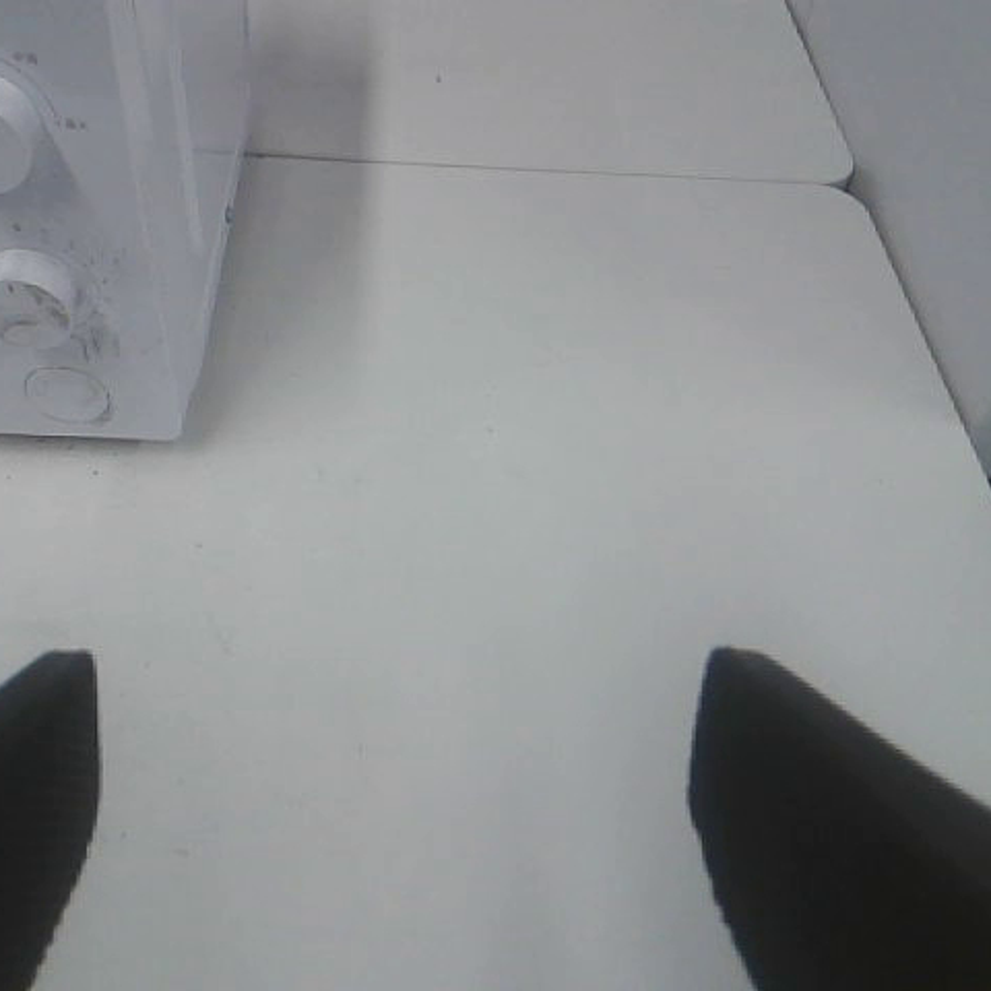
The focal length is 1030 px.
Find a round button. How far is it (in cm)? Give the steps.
Location: (67, 393)
Opposite edges: (27, 395), (108, 395)
Apparent size = 108 - 27 = 81 px
Real size: about 3.5 cm
Distance from the camera = focal length * real size / apparent size = 1030 * 3.5 / 81 = 44.5 cm
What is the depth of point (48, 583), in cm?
44.4
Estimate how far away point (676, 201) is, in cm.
63.5
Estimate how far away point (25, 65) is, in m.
0.33
